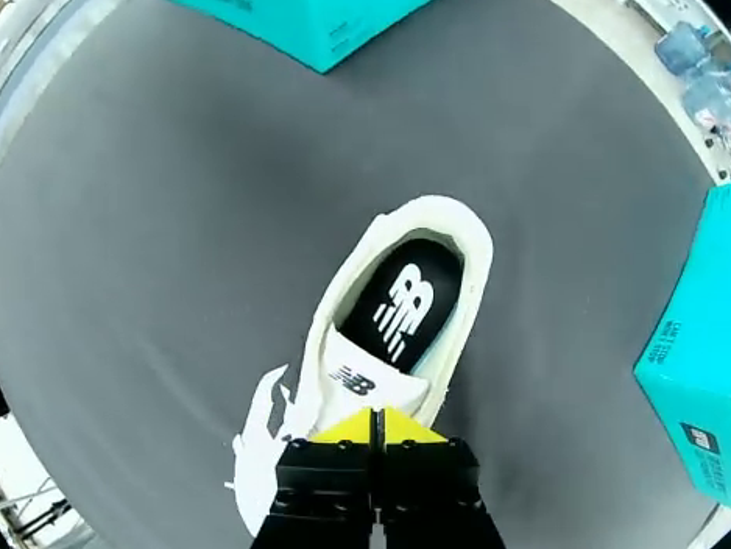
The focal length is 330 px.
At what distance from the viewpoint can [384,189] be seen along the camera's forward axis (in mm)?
251

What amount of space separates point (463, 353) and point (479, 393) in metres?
0.038

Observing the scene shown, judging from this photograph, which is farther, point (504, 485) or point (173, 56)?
point (173, 56)

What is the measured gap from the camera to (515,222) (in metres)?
0.248

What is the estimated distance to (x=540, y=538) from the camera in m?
0.228

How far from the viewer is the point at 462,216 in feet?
0.453

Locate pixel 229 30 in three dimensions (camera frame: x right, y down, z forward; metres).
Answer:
(-0.155, -0.273, 0.268)

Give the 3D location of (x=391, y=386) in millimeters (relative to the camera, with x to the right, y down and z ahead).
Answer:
(11, 49, 138)

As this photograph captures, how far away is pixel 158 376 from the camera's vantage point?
0.246 meters

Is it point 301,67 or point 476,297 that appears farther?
point 301,67

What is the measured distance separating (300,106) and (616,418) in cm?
42.6

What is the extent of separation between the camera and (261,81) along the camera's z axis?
0.261m

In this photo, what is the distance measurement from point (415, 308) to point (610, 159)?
0.260 metres

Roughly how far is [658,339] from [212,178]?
0.451m

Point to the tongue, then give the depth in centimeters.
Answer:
(359,379), 14.1 centimeters

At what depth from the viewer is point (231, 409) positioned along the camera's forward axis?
0.243 m

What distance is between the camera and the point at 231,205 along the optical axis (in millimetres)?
254

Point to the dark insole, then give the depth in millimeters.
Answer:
(398,301), 210 millimeters
